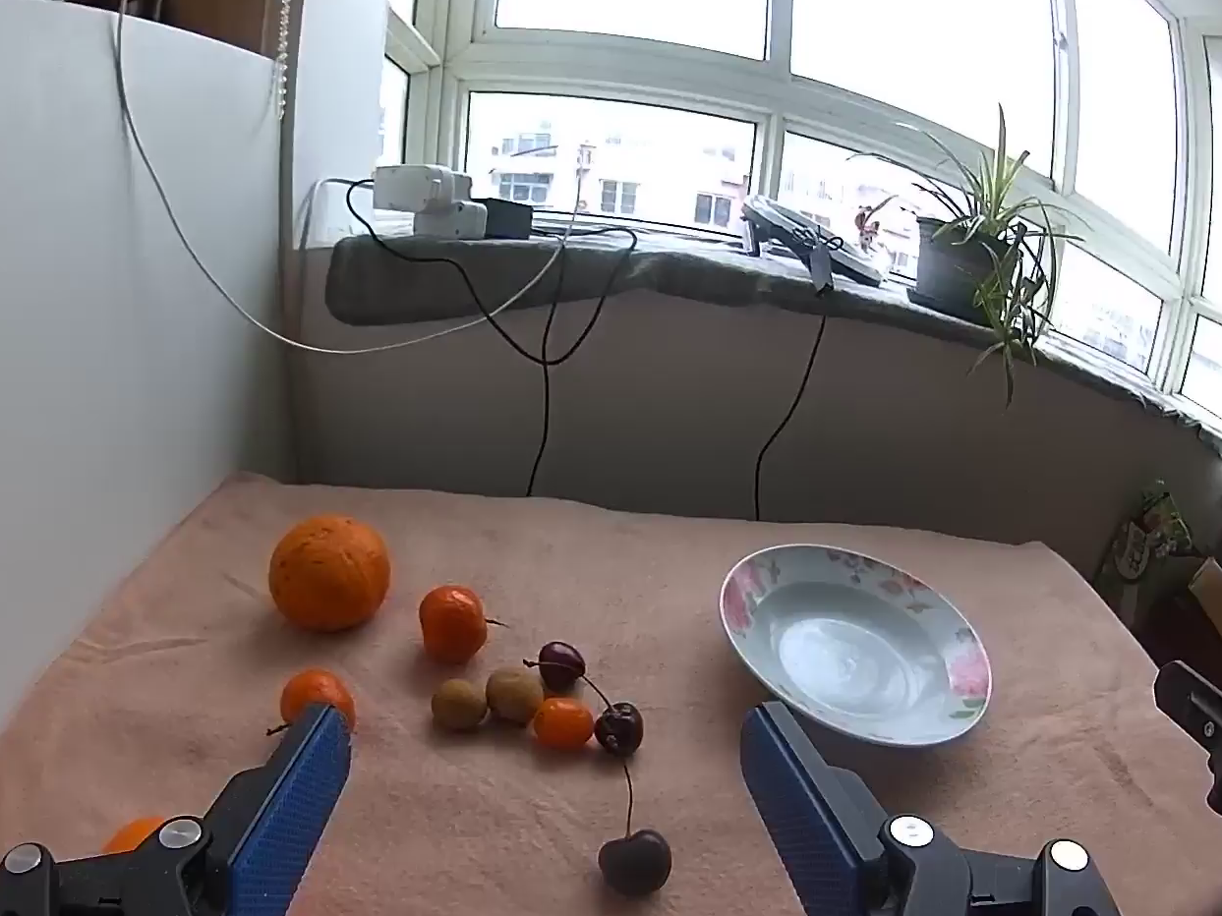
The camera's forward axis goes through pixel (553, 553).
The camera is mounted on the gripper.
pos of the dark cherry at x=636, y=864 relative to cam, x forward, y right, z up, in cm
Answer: (20.4, 3.4, -12.0)
